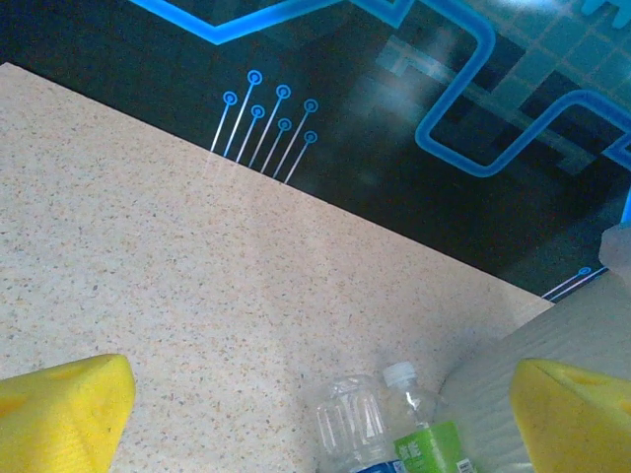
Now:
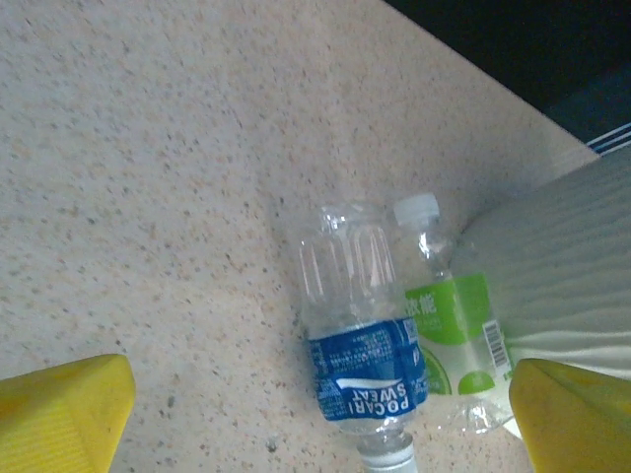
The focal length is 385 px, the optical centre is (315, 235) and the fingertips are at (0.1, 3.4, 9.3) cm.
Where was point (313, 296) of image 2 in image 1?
[328, 447]
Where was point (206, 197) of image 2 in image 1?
[251, 378]
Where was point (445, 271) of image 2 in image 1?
[423, 421]
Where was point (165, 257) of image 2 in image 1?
[226, 425]
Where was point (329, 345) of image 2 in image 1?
out of view
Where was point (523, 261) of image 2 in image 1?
[482, 408]
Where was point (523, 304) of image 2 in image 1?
[486, 444]
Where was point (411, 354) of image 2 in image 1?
out of view
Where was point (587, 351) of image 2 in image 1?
out of view
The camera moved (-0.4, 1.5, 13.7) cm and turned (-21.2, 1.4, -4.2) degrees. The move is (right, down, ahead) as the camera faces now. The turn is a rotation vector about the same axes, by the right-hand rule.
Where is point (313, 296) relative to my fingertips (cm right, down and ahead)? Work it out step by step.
Match in image 1: (328, 447)
Lens distortion: small
Corrected for the turn = (328, 447) rotated by (21.2, -1.4, 4.2) degrees = (309, 287)
Parallax in y = 287 - 296 = -9 px, too small to triangulate
Estimated depth ~ 22.7 cm
Right of the camera = (x - centre x) * depth / focal length = (313 - 315) * 22.7 / 385 = -0.1 cm
Down from the camera = (y - centre y) * depth / focal length = (296 - 235) * 22.7 / 385 = 3.6 cm
From the fingertips = (right, down, depth) - fingertips = (-0.1, 3.6, 22.7) - (0.1, 3.4, 9.3) = (-0.2, 0.2, 13.4) cm
Would the fingertips close on that exact spot? no
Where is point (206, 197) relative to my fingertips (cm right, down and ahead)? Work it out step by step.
Match in image 1: (251, 378)
Lens distortion: small
Corrected for the turn = (251, 378) rotated by (21.2, -1.4, 4.2) degrees = (241, 225)
Parallax in x = 241 - 206 = 35 px
Pixels from centre = 241 - 315 = -74 px
Depth = (focal length * move right - pixels from centre * move ahead) / parallax = (385 * (-0.4) - (-74) * 13.7) / 35 = (-154 - (-1013.8)) / 35 = 859.8 / 35 = 24.6 cm
Right of the camera = (x - centre x) * depth / focal length = (206 - 315) * 24.6 / 385 = -7.0 cm
Down from the camera = (y - centre y) * depth / focal length = (197 - 235) * 24.6 / 385 = -2.4 cm
From the fingertips = (right, down, depth) - fingertips = (-7.0, -2.4, 24.6) - (0.1, 3.4, 9.3) = (-7.1, -5.8, 15.3) cm
Would the fingertips close on that exact spot? no
